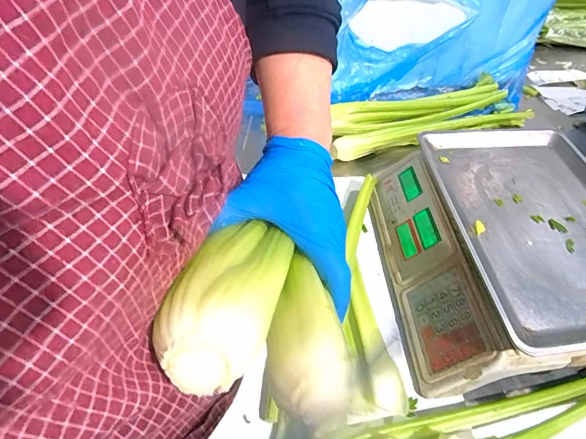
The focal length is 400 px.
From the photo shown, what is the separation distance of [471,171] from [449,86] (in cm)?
39.7

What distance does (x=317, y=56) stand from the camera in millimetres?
335

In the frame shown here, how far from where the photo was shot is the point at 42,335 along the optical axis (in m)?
0.150

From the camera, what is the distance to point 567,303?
1.315 feet

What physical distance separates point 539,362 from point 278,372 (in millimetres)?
307

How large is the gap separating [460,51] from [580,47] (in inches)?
20.21

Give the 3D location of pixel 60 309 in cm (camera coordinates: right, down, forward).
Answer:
(-7.9, 3.0, 15.3)

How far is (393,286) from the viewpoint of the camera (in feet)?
1.714

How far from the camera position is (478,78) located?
2.700 feet

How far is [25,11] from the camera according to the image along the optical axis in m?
0.121

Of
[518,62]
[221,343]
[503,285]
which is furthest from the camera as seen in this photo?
[518,62]

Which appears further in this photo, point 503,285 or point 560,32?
point 560,32

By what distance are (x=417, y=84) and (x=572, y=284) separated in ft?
1.861

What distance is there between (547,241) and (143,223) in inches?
18.58

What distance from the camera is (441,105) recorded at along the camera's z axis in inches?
30.52

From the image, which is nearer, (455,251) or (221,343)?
(221,343)

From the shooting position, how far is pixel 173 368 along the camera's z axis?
0.690 ft

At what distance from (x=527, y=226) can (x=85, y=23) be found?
1.645 ft

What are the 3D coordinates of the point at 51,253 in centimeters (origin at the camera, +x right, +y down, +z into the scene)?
(-7.9, 1.1, 14.6)

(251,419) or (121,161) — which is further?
(251,419)

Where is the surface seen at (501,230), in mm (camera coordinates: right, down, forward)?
(261, 14, 471)

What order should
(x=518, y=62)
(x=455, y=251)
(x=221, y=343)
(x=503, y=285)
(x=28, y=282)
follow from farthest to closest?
1. (x=518, y=62)
2. (x=455, y=251)
3. (x=503, y=285)
4. (x=221, y=343)
5. (x=28, y=282)

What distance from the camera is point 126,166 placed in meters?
0.151
